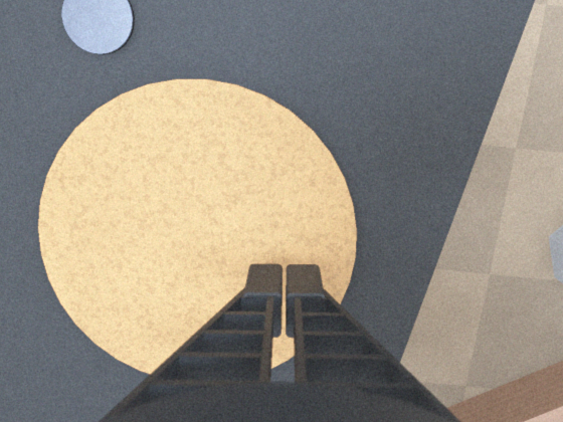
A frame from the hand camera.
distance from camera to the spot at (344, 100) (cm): 15.6
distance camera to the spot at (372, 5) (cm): 14.9
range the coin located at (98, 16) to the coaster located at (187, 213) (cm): 6.4
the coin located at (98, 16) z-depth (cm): 14.8
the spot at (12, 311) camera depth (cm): 17.4
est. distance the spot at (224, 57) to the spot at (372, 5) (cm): 4.7
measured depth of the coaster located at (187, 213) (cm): 16.1
